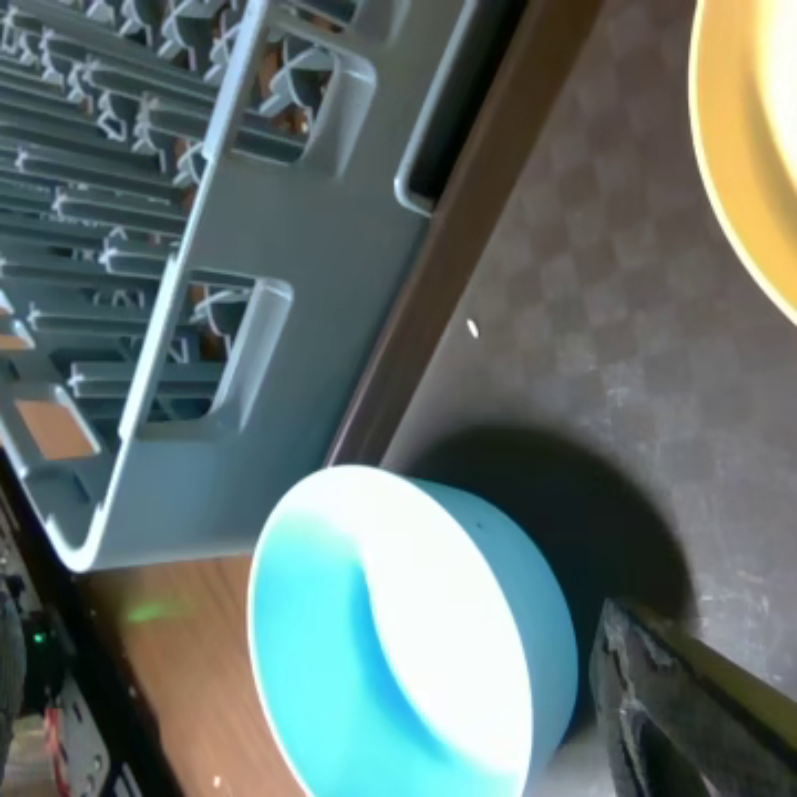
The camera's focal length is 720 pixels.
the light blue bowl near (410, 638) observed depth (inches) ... 10.5
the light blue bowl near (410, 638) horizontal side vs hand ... right
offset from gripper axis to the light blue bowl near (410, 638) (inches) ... right: 1.6, then down: 4.8
